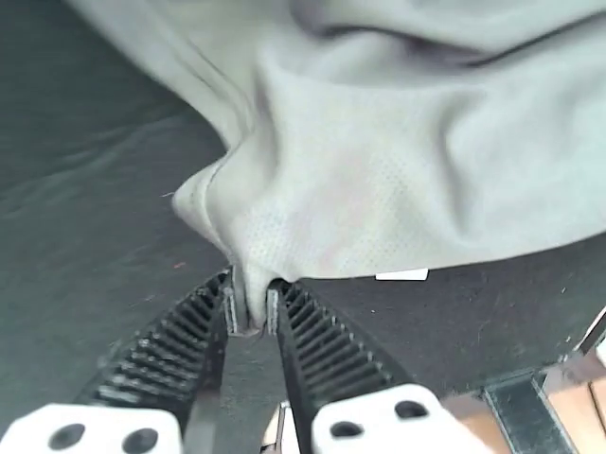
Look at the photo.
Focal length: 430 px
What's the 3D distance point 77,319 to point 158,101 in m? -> 0.126 m
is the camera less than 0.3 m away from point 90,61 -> yep
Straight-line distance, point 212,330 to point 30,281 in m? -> 0.155 m
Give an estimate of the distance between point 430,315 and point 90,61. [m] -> 0.200 m
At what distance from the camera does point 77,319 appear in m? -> 0.225 m
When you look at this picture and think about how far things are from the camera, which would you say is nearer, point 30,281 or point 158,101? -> point 158,101
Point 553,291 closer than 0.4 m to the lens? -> yep
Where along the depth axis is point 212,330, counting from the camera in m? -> 0.105 m
